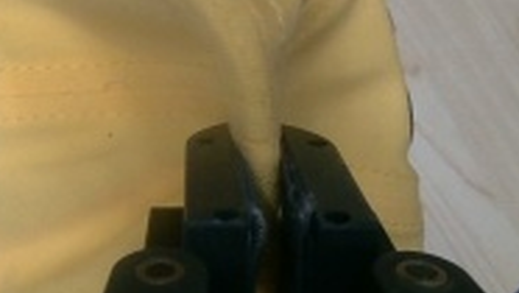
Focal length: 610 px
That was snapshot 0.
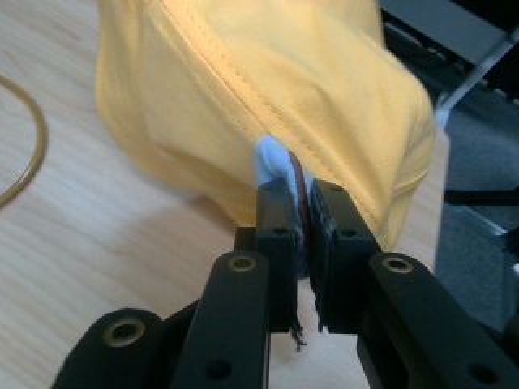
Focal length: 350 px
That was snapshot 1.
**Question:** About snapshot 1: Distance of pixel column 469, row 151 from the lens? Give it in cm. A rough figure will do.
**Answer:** 160

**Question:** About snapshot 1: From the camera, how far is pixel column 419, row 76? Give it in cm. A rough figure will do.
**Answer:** 182

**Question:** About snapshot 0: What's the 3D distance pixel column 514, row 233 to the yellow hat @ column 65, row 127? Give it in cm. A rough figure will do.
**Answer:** 23

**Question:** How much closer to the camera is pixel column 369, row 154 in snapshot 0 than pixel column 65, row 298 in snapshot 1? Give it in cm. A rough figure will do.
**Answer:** 5

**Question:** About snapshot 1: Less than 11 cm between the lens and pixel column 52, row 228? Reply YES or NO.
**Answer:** NO

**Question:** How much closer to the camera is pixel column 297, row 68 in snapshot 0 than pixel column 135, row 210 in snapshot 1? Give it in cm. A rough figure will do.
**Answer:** 10

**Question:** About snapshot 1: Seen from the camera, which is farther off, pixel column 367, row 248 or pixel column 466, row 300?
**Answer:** pixel column 466, row 300

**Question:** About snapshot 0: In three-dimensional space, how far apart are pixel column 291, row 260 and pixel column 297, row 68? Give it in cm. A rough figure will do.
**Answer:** 8

